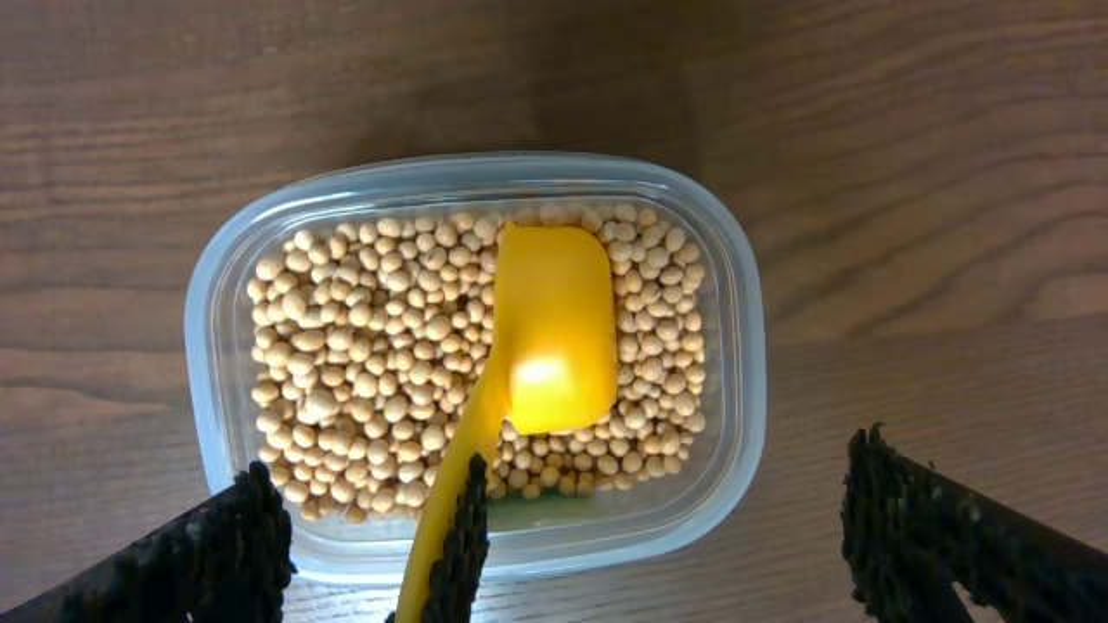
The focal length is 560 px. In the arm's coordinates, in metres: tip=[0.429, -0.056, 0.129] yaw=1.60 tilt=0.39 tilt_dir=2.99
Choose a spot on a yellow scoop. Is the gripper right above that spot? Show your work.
Yellow scoop: pixel (547, 378)
Spot straight below the gripper: (533, 423)
Error right in the image ~ 0.003 m
Error up in the image ~ 0.014 m
Image right, in the arm's axes = (cos(yaw), sin(yaw)) = (cos(1.60), sin(1.60)) = (-0.029, 1.000)
Image up, in the arm's axes = (-sin(yaw), cos(yaw)) = (-1.000, -0.029)
Move = error right * image right + error up * image up = 0.003 * (-0.029, 1.000) + 0.014 * (-1.000, -0.029) = (-0.014, 0.003) m
Target = tip + move = (0.429, -0.056) + (-0.014, 0.003) = (0.415, -0.053) m
Distance to move = sqrt((-0.014)**2 + 0.003**2) = 0.014 m
Lined up (within 0.02 m)? 0.014 < 0.02, so yes
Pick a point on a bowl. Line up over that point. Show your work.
Bowl: pixel (560, 535)
Spot straight below the gripper: (533, 423)
Error right in the image ~ 0.008 m
Error up in the image ~ -0.036 m
Image right, in the arm's axes = (cos(yaw), sin(yaw)) = (cos(1.60), sin(1.60)) = (-0.029, 1.000)
Image up, in the arm's axes = (-sin(yaw), cos(yaw)) = (-1.000, -0.029)
Move = error right * image right + error up * image up = 0.008 * (-0.029, 1.000) + (-0.036) * (-1.000, -0.029) = (0.036, 0.009) m
Target = tip + move = (0.429, -0.056) + (0.036, 0.009) = (0.465, -0.047) m
Distance to move = sqrt(0.036**2 + 0.009**2) = 0.037 m
Lined up already (within 0.02 m)? 0.037 >= 0.02, so no
